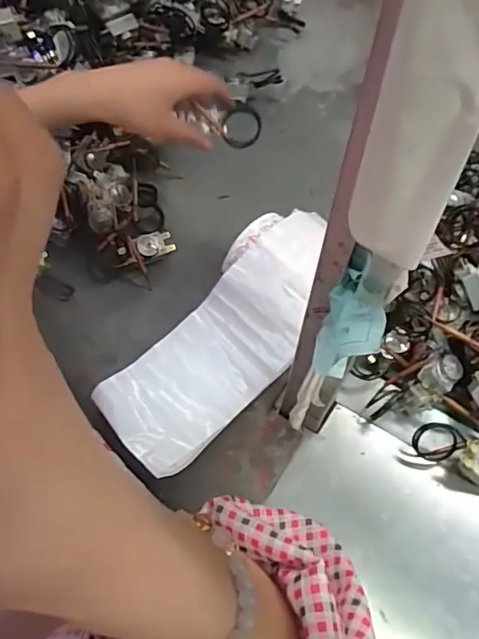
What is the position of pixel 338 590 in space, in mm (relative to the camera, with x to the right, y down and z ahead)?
(53, 145, 274)

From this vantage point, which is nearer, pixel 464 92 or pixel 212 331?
pixel 464 92

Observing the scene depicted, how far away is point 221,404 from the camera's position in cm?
47.5

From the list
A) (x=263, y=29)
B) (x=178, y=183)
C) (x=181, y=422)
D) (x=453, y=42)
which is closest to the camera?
(x=453, y=42)

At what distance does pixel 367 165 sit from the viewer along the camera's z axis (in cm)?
17.5

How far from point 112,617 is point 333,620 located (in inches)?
4.97

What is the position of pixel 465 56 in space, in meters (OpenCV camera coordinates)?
(0.055, -0.064, 0.131)

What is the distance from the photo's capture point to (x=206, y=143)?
50.5cm

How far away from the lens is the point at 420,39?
0.131 m

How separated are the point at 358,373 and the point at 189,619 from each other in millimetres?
385

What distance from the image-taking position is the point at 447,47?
13.1cm

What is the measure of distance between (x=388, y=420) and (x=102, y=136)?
0.436 m

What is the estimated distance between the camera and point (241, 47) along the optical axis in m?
0.729

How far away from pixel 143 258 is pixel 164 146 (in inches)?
6.44

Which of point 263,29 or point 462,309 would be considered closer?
point 462,309

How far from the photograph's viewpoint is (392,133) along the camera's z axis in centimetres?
15.9

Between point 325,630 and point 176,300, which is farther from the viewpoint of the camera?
point 176,300

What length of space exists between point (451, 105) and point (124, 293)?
0.460m

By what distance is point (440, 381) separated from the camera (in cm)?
48.1

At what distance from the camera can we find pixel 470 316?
1.680ft

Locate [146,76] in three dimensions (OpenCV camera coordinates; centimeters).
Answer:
(-7.7, -20.0, 43.3)

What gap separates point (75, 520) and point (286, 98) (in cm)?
65.9

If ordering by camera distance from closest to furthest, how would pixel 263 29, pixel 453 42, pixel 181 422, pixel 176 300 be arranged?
1. pixel 453 42
2. pixel 181 422
3. pixel 176 300
4. pixel 263 29
